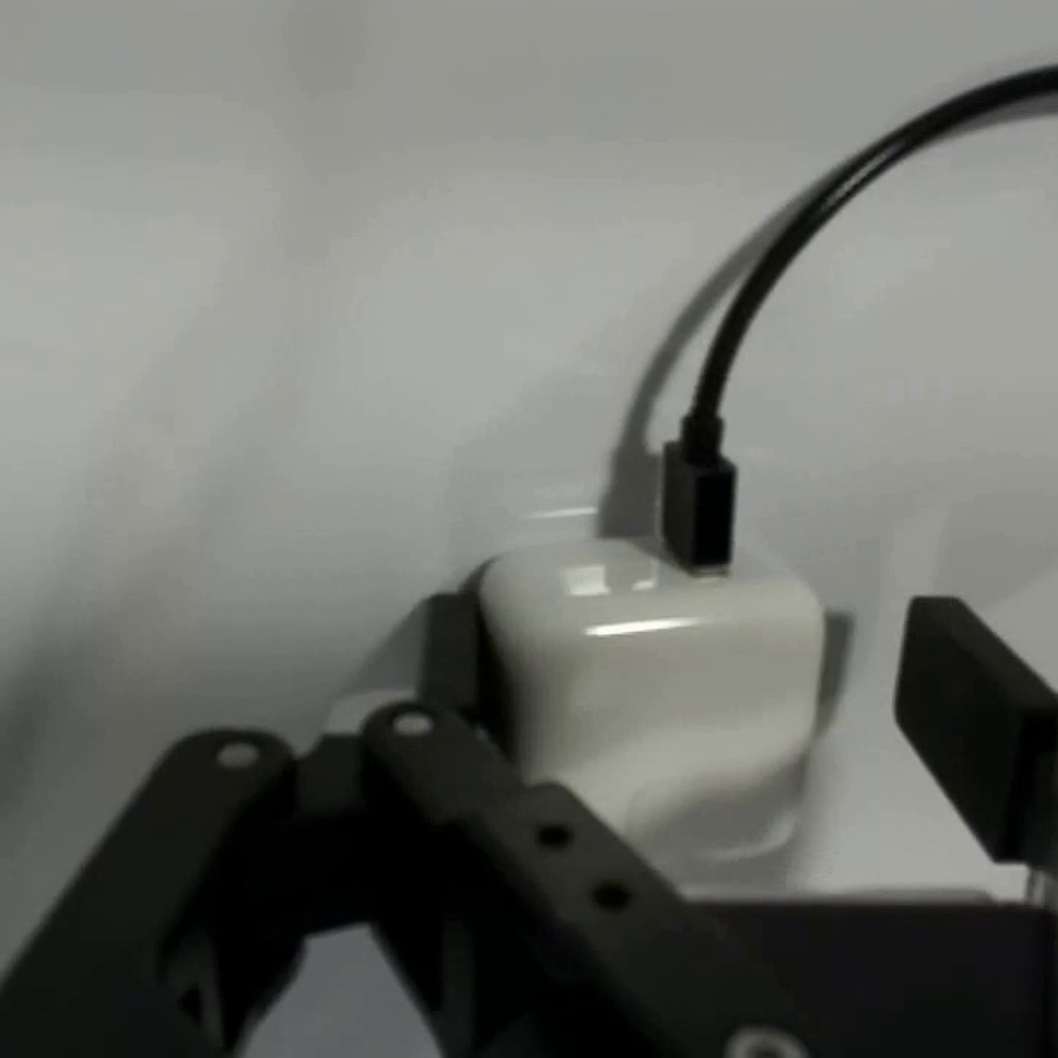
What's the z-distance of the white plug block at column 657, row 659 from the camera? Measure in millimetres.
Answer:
133 millimetres
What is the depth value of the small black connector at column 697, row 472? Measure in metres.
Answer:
0.14 metres
